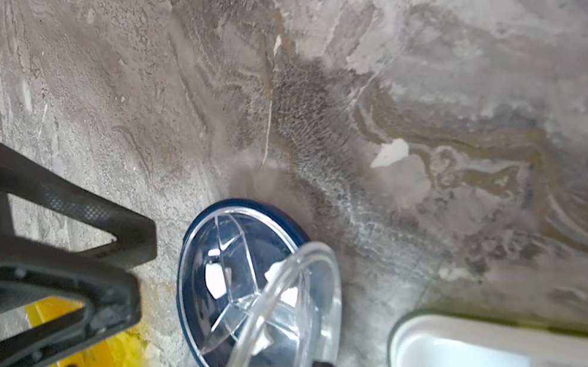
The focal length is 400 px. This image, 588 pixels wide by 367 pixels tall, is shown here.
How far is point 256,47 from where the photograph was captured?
0.17 m

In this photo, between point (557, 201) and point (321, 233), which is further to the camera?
point (321, 233)

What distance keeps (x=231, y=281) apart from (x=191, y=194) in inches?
1.89

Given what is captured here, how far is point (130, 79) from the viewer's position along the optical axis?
22.1 cm

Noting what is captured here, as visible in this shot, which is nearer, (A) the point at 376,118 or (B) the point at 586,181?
(B) the point at 586,181

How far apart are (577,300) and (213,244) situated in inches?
4.64

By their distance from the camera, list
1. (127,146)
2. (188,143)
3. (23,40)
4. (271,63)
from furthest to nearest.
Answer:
(23,40) → (127,146) → (188,143) → (271,63)

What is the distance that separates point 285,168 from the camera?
0.17m

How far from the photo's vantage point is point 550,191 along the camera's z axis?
0.12 meters

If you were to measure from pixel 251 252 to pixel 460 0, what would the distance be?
108 mm

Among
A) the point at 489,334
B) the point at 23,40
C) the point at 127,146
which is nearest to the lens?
the point at 489,334

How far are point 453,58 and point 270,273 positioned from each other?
3.67 inches

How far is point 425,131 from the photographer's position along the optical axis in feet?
0.46

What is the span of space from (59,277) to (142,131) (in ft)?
0.43

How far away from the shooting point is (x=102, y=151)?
0.24 m

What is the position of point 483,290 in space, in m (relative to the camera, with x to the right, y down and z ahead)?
(0.052, 0.028, 0.132)

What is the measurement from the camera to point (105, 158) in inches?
9.26

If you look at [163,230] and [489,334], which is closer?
[489,334]

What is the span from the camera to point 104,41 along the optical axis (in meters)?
0.23

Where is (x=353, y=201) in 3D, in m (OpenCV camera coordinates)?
(0.019, 0.006, 0.151)

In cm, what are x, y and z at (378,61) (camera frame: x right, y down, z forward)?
(2.7, -4.0, 14.6)

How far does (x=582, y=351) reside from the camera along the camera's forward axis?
4.27 inches

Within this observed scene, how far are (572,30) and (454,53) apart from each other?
2.7 centimetres
